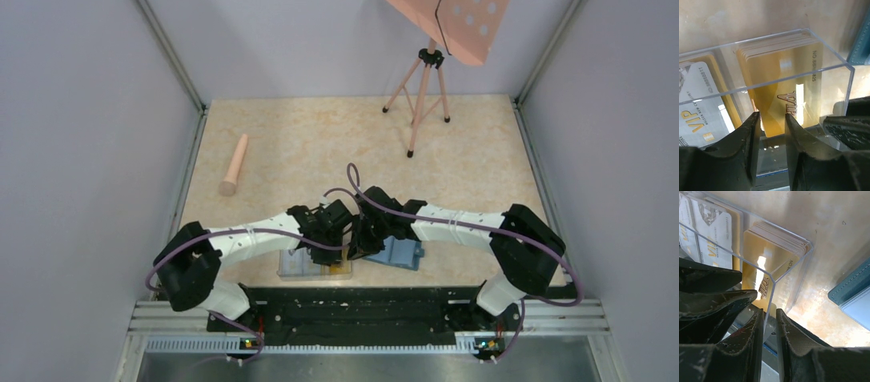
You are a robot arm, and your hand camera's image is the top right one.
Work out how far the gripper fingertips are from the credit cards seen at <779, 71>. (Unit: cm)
Measured at the fingertips, my distance to the credit cards seen at <779, 71> is 4.3 cm.
